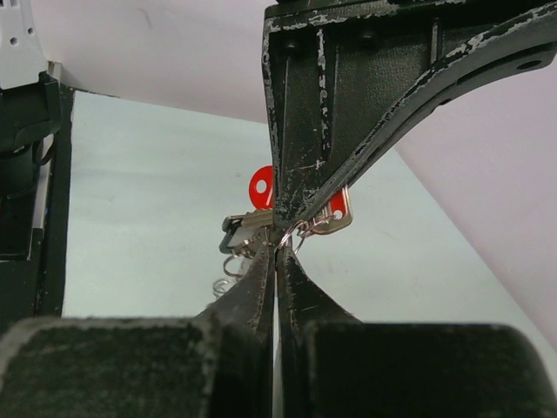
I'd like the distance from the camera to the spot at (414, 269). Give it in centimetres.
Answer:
61.4
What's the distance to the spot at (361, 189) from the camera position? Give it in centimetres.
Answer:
73.0
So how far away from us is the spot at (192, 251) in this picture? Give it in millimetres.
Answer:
461
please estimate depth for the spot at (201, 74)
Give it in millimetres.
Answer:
719
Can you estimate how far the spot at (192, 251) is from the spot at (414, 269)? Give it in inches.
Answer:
14.4
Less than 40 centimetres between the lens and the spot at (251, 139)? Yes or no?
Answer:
No
